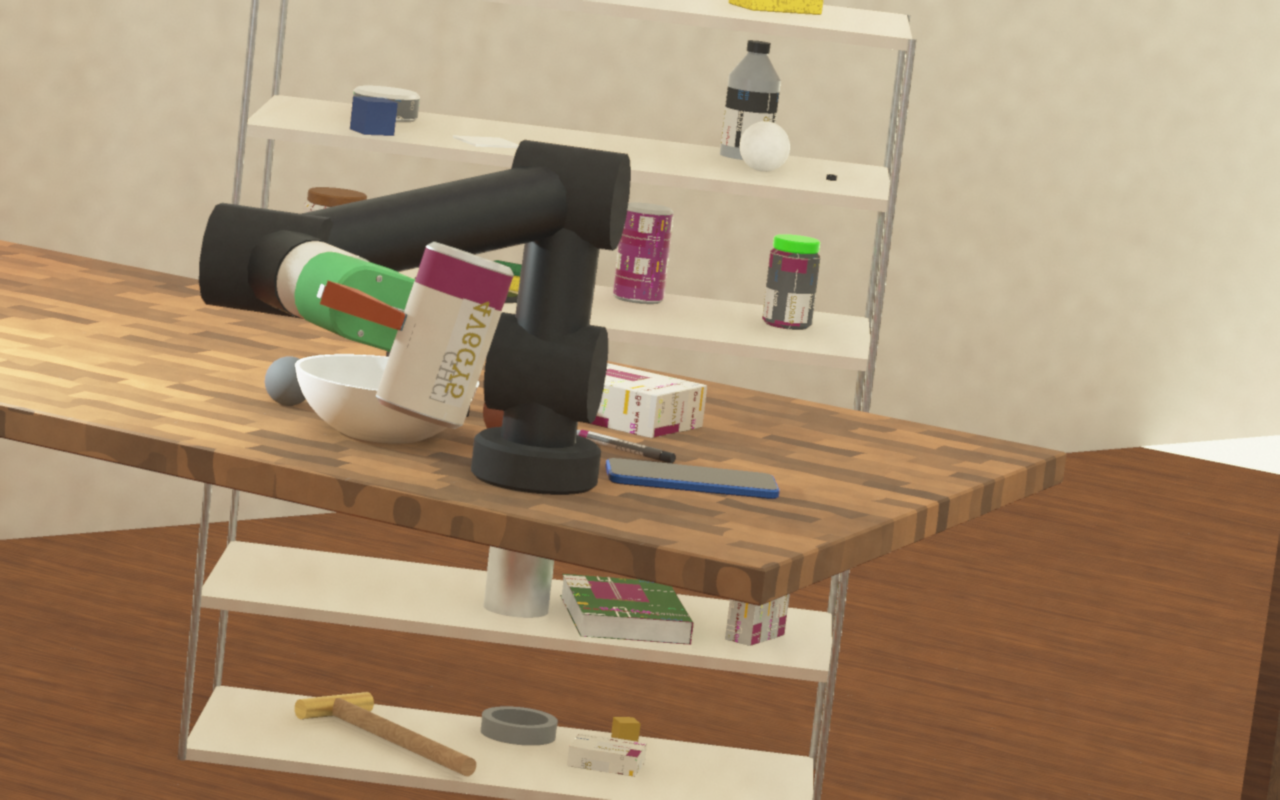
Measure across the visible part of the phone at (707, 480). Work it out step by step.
Physical size ≈ 14.4 cm
Endpoints: (606, 470), (778, 487)
Size in the image = √((778 - 606)² + (487 - 470)²) = 173 px
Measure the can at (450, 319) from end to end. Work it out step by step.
Physical size ≈ 12.2 cm
Endpoints: (417, 417), (472, 254)
Size in the image = √((472 - 417)² + (417 - 254)²) = 172 px
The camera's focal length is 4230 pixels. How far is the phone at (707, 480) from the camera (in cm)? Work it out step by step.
Depth = focal length × physical size / size in the image = 4230 × 14.4 / 173 = 352.1 cm
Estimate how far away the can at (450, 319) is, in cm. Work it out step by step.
Depth = focal length × physical size / size in the image = 4230 × 12.2 / 172 = 300.0 cm
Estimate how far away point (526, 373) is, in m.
3.426
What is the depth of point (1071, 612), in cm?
671.2
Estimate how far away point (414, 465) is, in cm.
348.8
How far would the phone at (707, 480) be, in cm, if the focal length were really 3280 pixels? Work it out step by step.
Depth = focal length × physical size / size in the image = 3280 × 14.4 / 173 = 273.0 cm
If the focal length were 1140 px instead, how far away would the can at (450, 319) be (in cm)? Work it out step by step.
Depth = focal length × physical size / size in the image = 1140 × 12.2 / 172 = 80.9 cm
